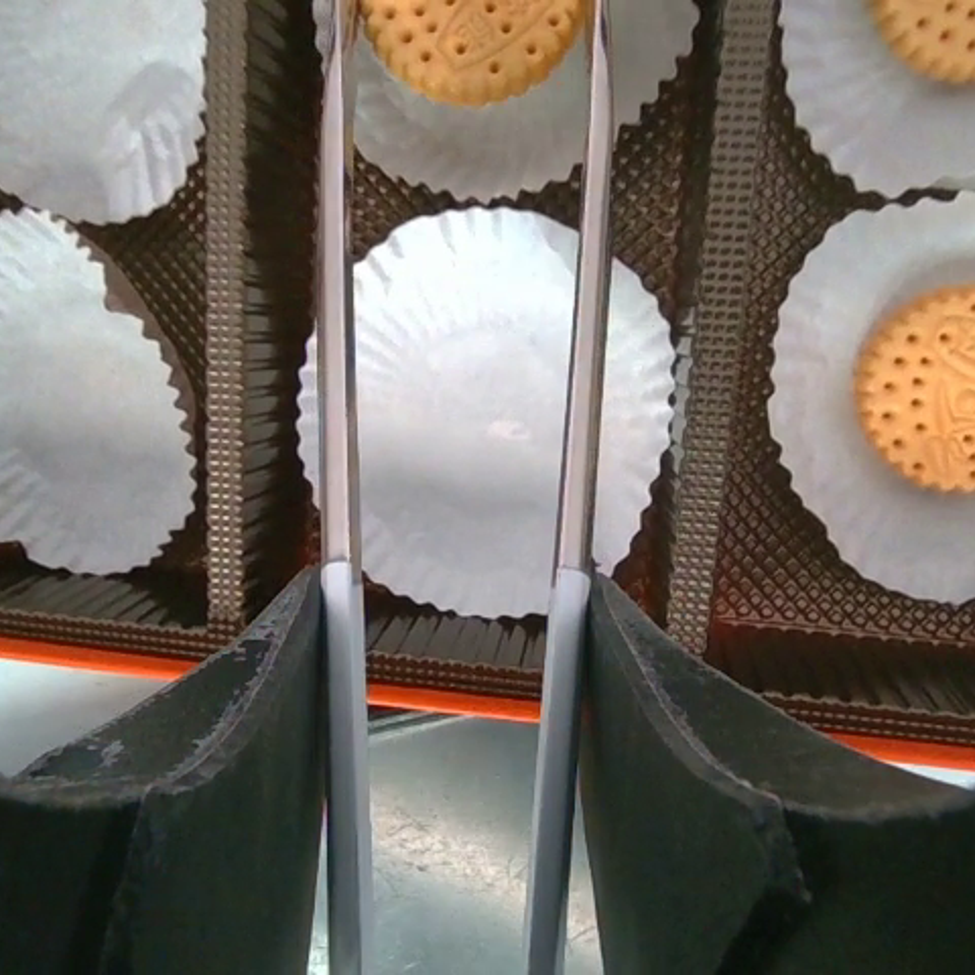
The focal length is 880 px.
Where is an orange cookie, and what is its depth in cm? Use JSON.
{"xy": [969, 370], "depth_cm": 19.7}
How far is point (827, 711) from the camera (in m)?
0.180
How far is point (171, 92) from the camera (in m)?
0.211
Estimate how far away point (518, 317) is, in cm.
20.9
